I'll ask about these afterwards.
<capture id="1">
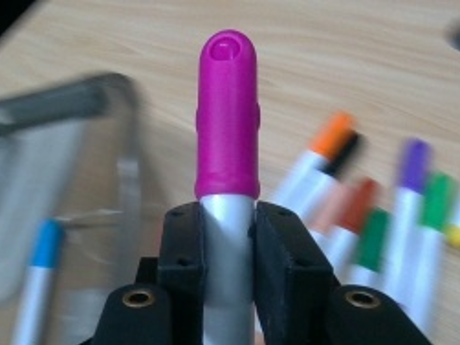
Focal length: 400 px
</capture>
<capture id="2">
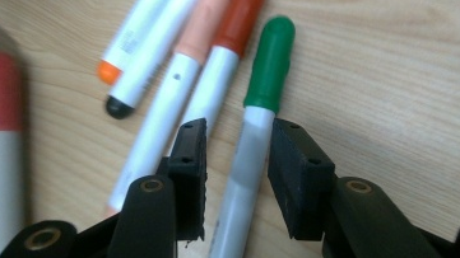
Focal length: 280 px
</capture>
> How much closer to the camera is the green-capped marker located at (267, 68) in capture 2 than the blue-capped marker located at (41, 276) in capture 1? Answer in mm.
208 mm
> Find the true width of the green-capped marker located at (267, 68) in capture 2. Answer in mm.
Roughly 16 mm
